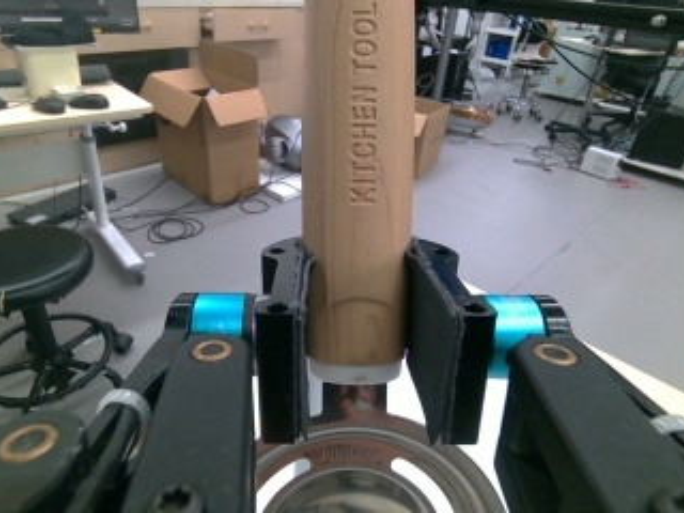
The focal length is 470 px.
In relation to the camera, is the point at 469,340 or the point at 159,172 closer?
the point at 469,340

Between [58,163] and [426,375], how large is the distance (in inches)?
78.47

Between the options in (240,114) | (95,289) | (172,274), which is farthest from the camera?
(240,114)

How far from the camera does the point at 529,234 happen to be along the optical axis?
2.266 metres

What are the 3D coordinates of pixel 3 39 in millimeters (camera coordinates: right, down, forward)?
(-995, -639, 1288)

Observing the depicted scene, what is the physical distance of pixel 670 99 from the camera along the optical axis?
120.60 inches

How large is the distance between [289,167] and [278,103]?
61.0 cm

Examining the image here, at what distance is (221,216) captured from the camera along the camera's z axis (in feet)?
7.046

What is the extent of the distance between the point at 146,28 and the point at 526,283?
217.2cm

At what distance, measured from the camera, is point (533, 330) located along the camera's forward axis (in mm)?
82

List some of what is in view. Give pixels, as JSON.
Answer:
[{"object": "shiny ring", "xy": [353, 405]}]

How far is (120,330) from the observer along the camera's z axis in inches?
56.37

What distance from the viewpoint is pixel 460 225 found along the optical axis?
90.50 inches

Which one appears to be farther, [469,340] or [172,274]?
[172,274]

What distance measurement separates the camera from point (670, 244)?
2.300m

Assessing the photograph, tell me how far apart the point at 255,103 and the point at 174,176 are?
673 mm

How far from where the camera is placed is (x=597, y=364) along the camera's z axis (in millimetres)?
69

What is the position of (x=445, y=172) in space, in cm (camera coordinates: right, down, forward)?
(63.0, -51.8, 289.1)
